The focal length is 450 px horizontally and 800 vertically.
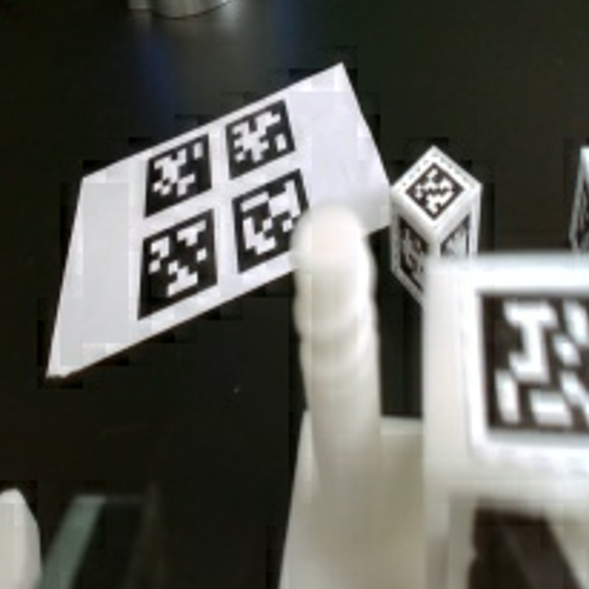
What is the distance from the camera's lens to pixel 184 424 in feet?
0.729

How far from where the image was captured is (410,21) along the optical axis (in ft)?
1.216

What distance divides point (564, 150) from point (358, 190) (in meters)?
0.118

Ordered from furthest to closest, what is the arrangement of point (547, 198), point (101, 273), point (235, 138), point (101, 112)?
point (101, 112) > point (235, 138) > point (101, 273) > point (547, 198)

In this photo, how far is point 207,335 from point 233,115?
5.66 inches

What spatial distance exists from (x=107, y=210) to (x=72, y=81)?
175 mm

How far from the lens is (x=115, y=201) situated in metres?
0.331

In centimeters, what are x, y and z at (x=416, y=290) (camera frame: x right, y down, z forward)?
(6.1, -0.1, 22.7)

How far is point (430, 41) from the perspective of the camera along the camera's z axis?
349 mm

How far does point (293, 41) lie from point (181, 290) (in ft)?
0.624

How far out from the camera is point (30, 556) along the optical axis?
7.15 inches

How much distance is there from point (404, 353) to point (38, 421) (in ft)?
0.633

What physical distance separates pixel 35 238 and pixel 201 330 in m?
0.161

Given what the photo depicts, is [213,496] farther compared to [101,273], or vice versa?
[101,273]

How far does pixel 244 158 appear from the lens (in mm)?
325

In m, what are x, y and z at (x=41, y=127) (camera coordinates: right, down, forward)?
(-0.233, -0.087, 0.417)

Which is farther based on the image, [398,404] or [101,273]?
[101,273]

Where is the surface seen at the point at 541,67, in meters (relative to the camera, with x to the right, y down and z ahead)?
(0.166, -0.086, 0.304)

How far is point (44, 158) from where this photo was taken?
385 mm

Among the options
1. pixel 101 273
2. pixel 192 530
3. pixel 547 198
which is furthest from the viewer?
pixel 101 273

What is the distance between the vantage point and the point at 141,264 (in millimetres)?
290

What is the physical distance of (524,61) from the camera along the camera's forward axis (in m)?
0.312

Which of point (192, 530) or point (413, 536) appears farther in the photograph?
point (192, 530)
